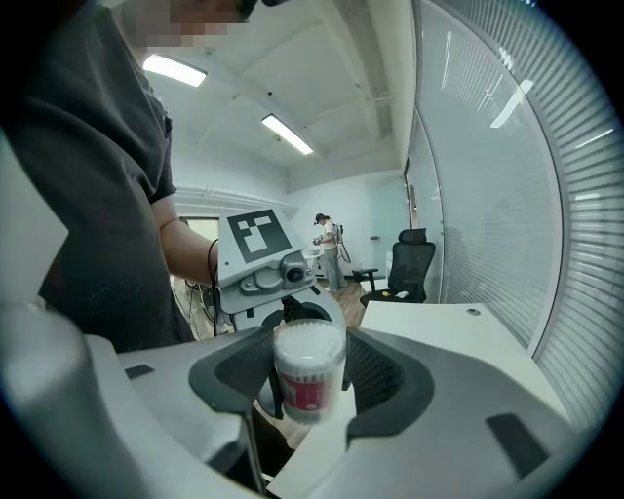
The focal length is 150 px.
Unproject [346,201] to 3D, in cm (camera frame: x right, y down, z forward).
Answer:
(77.2, -119.3, 328.6)

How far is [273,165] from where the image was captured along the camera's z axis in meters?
3.50

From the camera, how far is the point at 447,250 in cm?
95.5

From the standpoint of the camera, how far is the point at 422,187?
1450 millimetres

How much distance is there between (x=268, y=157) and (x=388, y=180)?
284.3 centimetres

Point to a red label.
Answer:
(308,396)

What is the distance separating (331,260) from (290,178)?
2.71 metres

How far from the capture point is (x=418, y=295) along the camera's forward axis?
1.15 meters

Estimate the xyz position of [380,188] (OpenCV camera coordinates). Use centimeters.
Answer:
(146.8, -139.7, 291.6)

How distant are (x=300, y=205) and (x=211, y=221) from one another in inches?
88.15

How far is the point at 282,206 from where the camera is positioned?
3.44m

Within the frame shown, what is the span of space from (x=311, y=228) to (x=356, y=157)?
2.06 meters

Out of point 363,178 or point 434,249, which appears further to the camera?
point 363,178

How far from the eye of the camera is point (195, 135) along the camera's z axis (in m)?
1.74

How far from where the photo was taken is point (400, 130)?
5.919 feet

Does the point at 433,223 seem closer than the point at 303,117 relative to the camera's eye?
Yes

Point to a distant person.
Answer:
[327, 244]

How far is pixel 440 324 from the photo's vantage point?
0.43 meters

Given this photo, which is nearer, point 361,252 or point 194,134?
point 194,134
